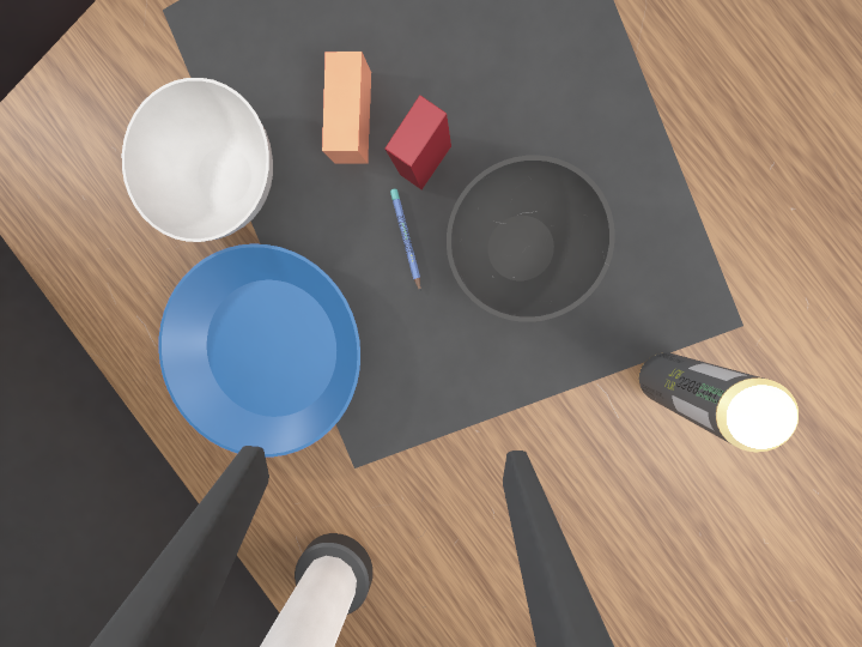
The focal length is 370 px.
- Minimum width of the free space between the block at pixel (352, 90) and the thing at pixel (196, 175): 5.2 centimeters
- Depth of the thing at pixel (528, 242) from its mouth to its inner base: 5.7 centimeters
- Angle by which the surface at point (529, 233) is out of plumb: 90°
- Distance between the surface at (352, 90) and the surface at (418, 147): 11.1 centimeters
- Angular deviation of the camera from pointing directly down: 7°
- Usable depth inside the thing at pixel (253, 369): 2.8 centimeters
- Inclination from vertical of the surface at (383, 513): 90°
